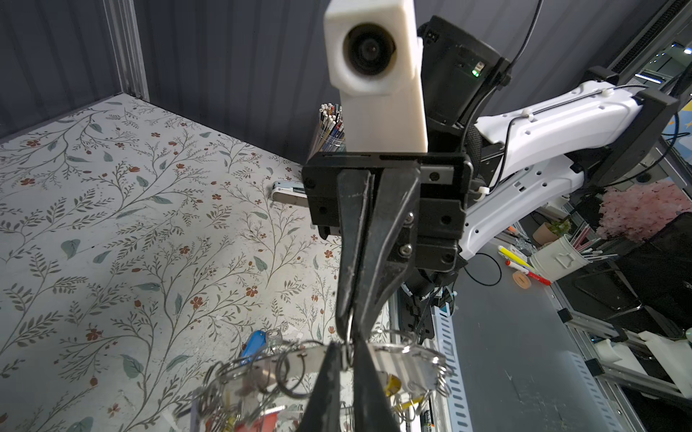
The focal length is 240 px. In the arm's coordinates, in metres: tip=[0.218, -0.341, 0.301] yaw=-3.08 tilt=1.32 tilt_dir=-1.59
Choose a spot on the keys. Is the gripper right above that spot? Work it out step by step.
Keys: pixel (254, 342)
Where the gripper would land: below the picture
Offset right in the picture ≈ -0.040 m
Offset up in the picture ≈ 0.110 m
Picture right, in the arm's axes = (cos(yaw), sin(yaw)) = (cos(-3.08), sin(-3.08)) = (-0.998, -0.062)
Picture up, in the arm's axes = (-sin(yaw), cos(yaw)) = (0.062, -0.998)
Move = offset right × picture right + offset up × picture up = -0.040 × (-0.998, -0.062) + 0.110 × (0.062, -0.998) = (0.047, -0.107) m
Target = tip + move = (0.218, -0.341) + (0.047, -0.107) = (0.265, -0.448) m
Distance to move = √(0.047² + (-0.107)²) = 0.117 m
Lined up (within 0.02 m)? 0.117 ≥ 0.02, so no
